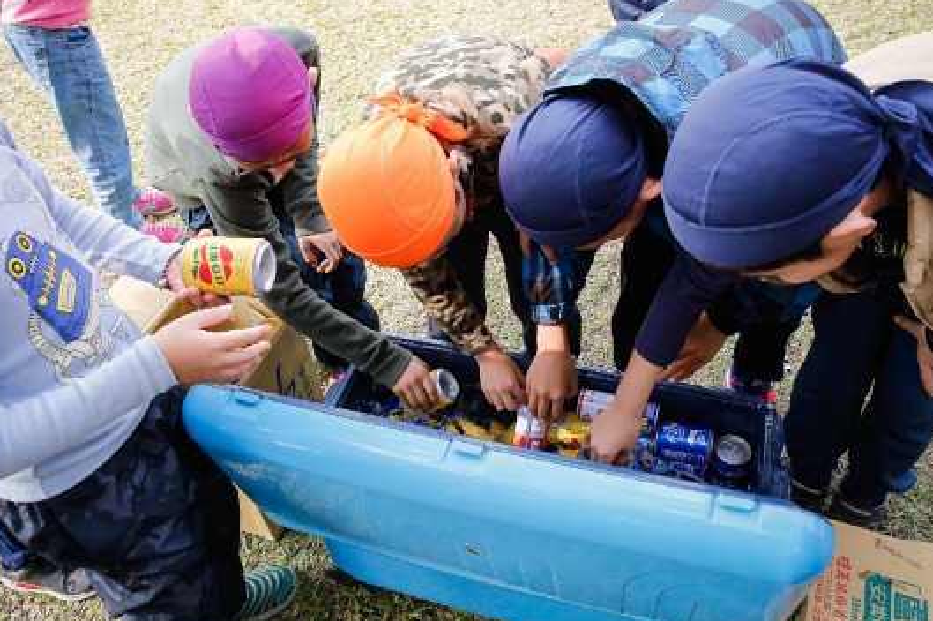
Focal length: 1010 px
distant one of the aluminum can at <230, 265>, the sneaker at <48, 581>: The sneaker
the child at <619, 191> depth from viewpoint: 121.8 cm
